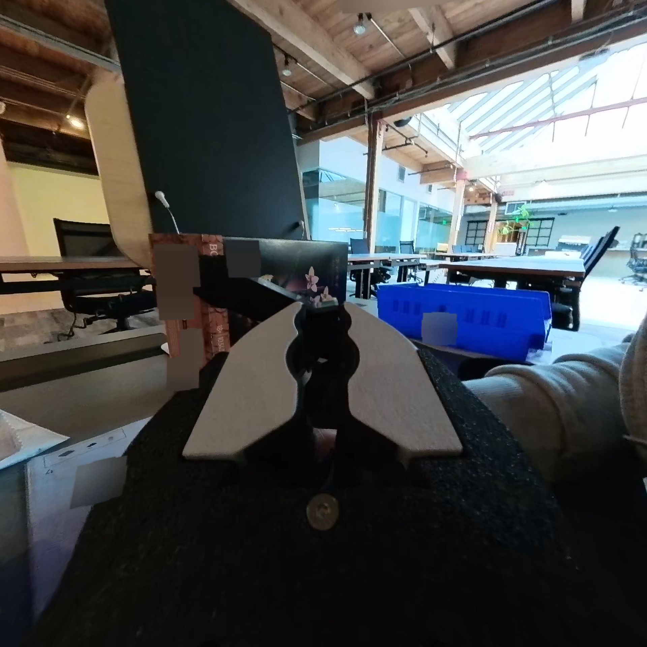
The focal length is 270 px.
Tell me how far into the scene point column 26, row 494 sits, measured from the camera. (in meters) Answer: 0.195 m.
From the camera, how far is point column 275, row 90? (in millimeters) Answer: 524 mm.
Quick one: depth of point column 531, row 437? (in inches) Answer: 7.8 in.
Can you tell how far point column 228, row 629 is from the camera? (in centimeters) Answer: 3.8 cm.
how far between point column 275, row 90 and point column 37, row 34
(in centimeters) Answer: 432.9 cm.
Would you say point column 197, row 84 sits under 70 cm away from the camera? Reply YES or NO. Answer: YES.
